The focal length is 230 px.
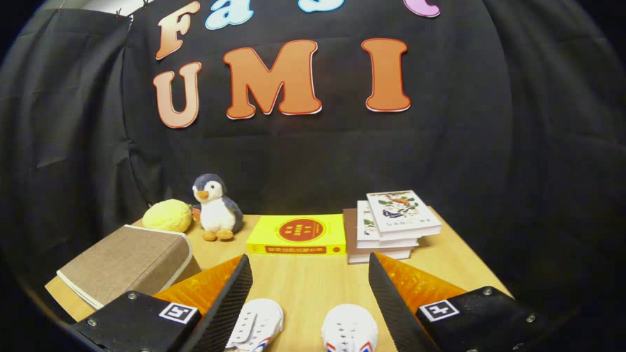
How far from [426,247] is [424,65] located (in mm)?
696

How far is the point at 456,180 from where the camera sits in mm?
770

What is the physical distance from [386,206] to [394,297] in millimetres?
531

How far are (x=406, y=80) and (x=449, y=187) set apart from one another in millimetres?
495

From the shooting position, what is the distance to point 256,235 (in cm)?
59.0

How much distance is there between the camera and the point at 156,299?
69 millimetres

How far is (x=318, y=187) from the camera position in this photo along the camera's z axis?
0.86 m

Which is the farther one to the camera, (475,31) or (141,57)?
(141,57)

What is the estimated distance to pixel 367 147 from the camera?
0.80 m

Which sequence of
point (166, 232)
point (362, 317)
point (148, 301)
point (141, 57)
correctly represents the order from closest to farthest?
point (148, 301)
point (362, 317)
point (166, 232)
point (141, 57)

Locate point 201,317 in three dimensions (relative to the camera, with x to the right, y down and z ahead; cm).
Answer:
(-4.6, 6.9, 6.9)

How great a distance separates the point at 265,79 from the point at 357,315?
0.84 meters

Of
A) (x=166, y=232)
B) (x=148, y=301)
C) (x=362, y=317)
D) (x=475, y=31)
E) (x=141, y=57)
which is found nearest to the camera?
(x=148, y=301)

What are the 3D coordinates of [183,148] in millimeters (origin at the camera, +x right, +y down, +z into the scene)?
(-576, -136, 899)

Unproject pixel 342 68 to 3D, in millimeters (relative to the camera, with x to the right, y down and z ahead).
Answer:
(106, -429, 715)

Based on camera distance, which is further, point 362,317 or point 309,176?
point 309,176

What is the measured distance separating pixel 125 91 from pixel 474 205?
181.1 cm

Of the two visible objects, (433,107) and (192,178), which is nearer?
(433,107)

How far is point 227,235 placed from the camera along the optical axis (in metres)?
0.62

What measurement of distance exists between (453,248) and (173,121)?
117.1cm

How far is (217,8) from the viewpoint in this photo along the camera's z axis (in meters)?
0.68

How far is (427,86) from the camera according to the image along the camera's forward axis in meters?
0.69

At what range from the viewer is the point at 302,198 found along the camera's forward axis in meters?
0.88
